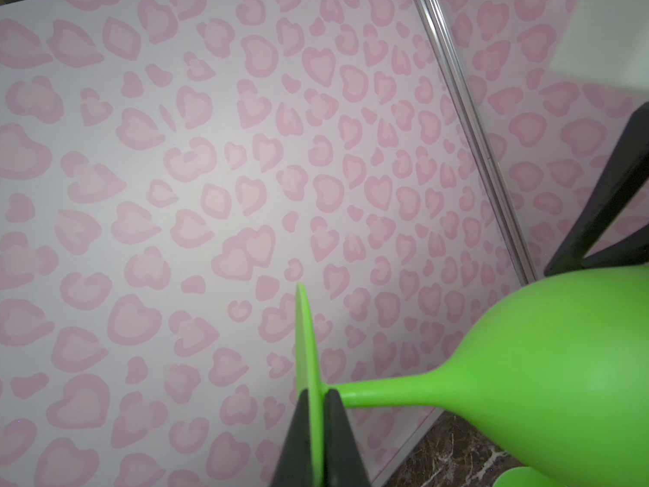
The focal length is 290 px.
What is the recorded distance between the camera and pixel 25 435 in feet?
1.241

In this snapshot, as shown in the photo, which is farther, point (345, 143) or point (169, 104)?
point (345, 143)

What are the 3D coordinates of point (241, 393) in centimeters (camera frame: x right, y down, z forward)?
(-14.4, 24.1, 49.8)

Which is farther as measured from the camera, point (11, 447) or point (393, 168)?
point (393, 168)

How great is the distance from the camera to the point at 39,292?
0.388 meters

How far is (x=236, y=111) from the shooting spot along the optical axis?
1.649 feet

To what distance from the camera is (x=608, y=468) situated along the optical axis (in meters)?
0.084

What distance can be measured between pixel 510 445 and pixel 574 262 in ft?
0.302

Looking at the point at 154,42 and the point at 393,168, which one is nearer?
the point at 154,42

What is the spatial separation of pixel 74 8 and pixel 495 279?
97.3 centimetres

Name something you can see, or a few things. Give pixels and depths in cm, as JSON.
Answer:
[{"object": "stem", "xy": [385, 392], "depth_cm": 9.8}]

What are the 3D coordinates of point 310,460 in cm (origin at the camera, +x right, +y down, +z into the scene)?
(-0.3, 4.6, 6.6)

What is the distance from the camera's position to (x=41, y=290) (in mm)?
389

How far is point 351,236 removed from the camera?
593mm

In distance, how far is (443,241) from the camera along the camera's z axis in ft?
2.273

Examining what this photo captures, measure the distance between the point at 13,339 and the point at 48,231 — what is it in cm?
13.9

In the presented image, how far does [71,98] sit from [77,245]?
0.648ft

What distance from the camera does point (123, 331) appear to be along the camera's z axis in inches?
16.87
